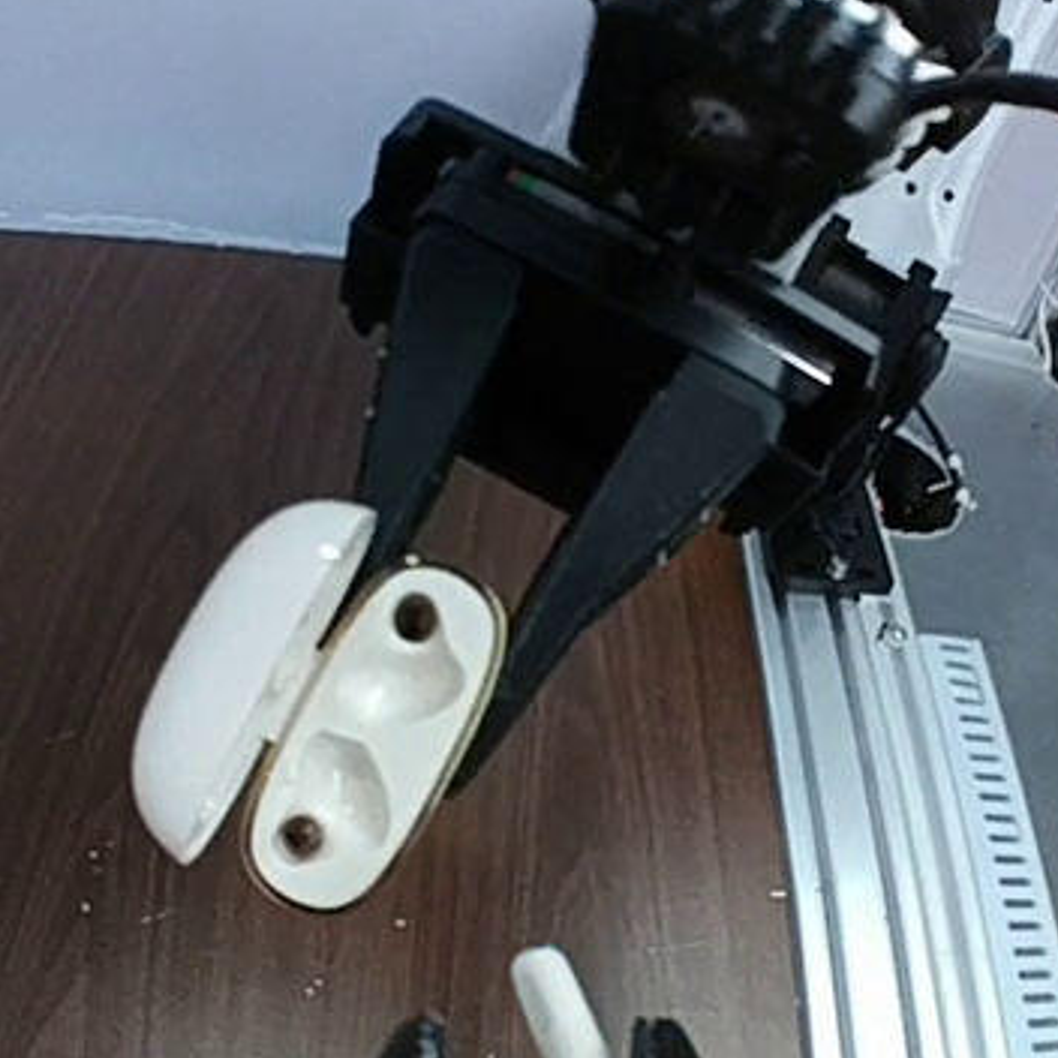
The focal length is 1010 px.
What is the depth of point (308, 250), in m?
0.699
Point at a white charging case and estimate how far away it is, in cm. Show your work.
Position in the image: (359, 707)
Endpoints: (181, 632), (447, 784)
Size in pixels = sqrt((447 - 181)**2 + (784 - 632)**2) = 306 px
True size ~ 4.1 cm
Distance = focal length * true size / size in pixels = 1010 * 4.1 / 306 = 13.5 cm
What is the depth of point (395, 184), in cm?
17.6
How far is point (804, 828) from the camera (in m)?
0.410
